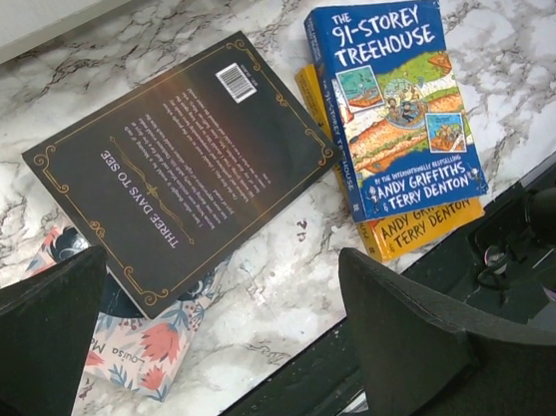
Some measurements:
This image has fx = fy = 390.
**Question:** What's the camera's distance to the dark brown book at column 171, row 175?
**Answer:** About 297 millimeters

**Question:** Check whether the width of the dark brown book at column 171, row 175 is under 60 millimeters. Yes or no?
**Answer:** No

